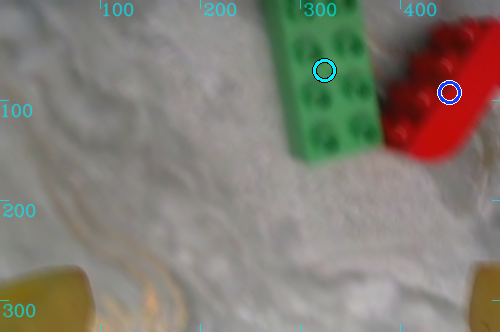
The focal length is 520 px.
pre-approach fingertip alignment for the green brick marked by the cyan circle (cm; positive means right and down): +1.7, -0.1
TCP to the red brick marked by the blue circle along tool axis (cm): 10.4
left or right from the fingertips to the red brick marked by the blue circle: right
